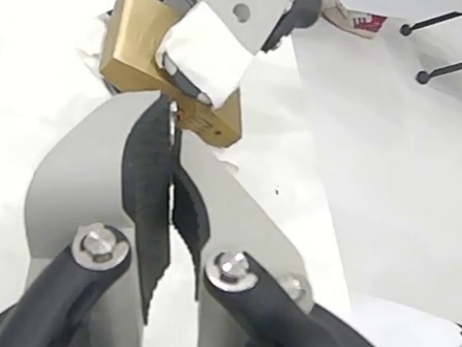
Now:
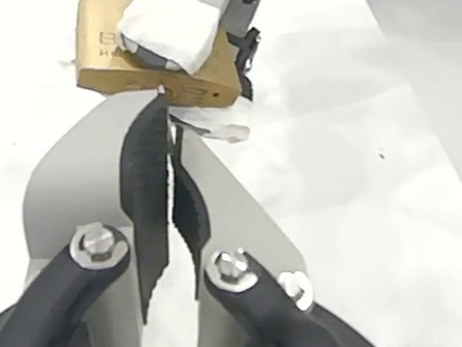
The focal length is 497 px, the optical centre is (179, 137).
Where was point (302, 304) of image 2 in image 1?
on the gripper
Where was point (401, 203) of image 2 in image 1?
hidden
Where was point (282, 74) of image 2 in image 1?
hidden
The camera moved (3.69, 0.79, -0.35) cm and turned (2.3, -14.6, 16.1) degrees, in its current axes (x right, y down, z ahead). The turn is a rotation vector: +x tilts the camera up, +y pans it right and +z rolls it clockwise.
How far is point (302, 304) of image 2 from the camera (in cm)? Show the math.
Same point in image 1: it moves with the camera, so can't triangulate
Depth ~ 8.2 cm
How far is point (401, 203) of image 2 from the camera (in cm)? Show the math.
Same point in image 1: hidden, so can't triangulate
Depth ~ 34.1 cm
